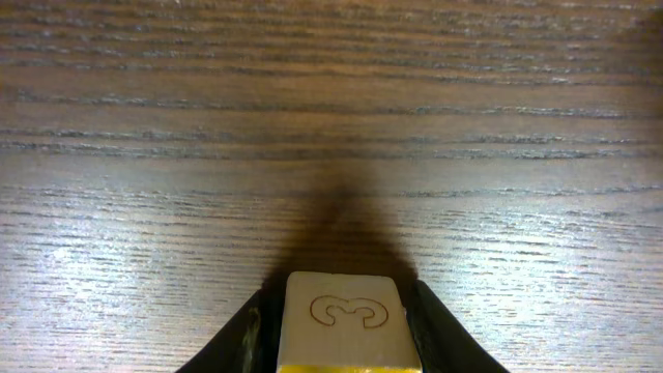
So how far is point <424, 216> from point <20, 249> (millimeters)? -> 107 mm
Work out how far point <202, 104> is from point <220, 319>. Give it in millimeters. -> 63 mm
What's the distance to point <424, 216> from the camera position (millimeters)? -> 88 mm
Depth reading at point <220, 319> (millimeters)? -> 99 mm
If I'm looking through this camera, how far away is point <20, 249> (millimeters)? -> 88 mm
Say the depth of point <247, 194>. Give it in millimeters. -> 84 mm
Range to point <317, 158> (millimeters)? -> 81 mm
